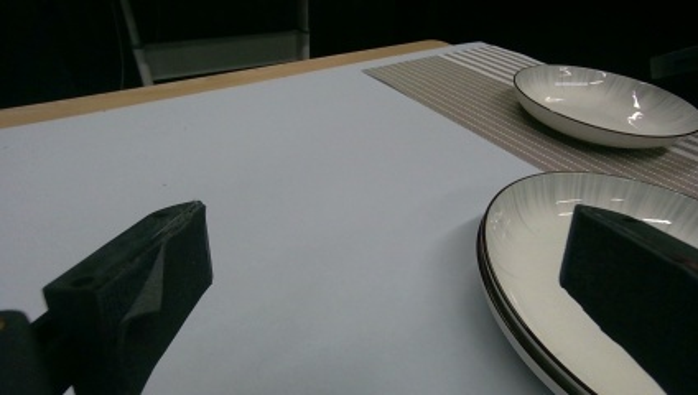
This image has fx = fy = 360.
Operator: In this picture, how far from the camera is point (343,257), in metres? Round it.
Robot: 0.23
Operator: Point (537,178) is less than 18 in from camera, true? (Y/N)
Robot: Y
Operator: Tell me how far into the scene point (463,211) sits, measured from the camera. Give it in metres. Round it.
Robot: 0.27
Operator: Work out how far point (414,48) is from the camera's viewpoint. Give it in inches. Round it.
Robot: 25
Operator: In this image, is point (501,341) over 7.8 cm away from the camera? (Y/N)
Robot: Y
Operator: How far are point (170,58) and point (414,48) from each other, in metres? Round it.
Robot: 1.27
